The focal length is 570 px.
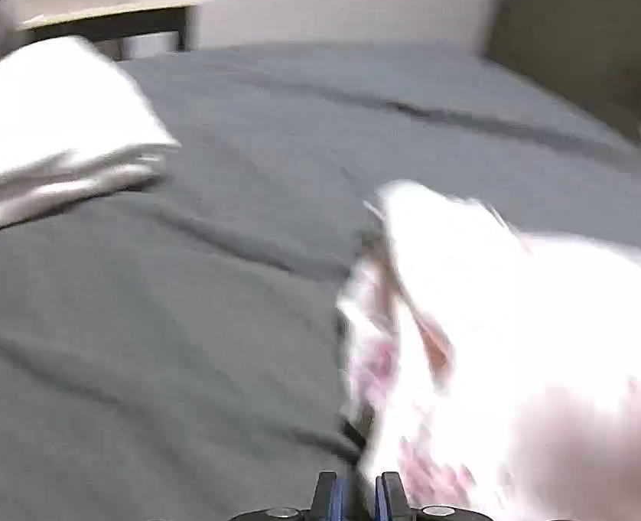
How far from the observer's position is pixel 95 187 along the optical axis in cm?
33.5

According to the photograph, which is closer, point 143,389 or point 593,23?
point 143,389

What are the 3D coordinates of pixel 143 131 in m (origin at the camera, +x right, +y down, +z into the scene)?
(-0.116, -0.087, 0.360)

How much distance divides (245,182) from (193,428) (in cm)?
20.7

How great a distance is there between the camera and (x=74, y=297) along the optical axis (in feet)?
0.900

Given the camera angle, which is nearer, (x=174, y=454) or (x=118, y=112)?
(x=174, y=454)

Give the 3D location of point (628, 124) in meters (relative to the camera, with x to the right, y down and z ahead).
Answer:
(1.222, -0.592, 2.055)

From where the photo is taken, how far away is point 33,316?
260 millimetres

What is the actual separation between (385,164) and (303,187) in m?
0.087

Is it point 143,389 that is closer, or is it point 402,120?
point 143,389

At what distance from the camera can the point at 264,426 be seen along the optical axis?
0.229 meters

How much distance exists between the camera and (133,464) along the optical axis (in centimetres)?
20.5

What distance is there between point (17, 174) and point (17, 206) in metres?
0.020

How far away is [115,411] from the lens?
224mm

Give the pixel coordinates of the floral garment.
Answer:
(592, 385)

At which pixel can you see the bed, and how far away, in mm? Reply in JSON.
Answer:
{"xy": [56, 354], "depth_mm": 243}

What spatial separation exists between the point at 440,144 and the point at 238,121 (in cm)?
17.9

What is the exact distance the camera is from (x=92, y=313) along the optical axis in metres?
0.268

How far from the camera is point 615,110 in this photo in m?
2.085
